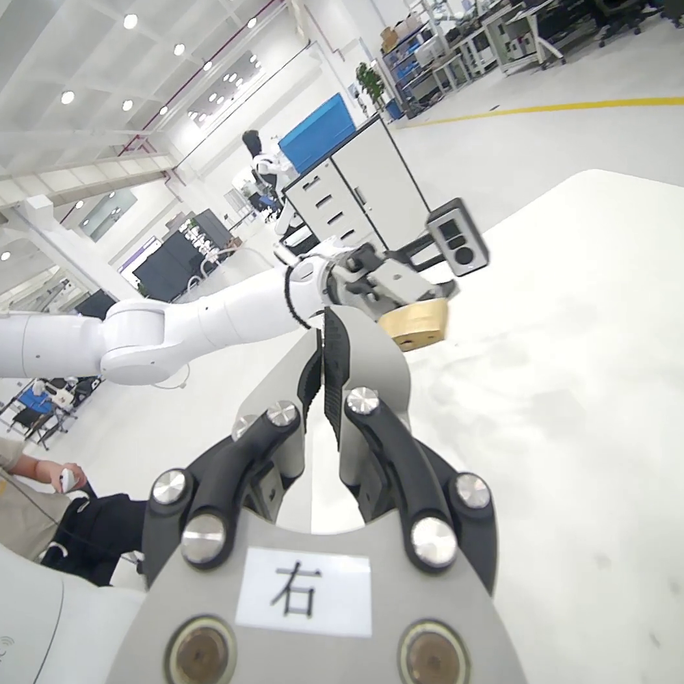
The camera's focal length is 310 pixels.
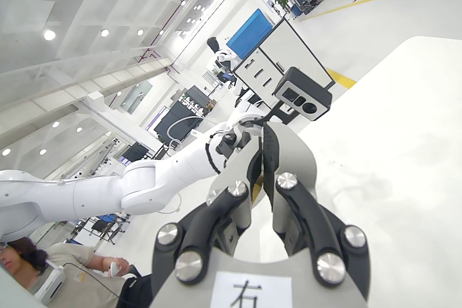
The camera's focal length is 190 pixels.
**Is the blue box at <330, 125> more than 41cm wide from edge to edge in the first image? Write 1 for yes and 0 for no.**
0

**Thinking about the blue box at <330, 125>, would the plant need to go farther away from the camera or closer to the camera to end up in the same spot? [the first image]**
closer

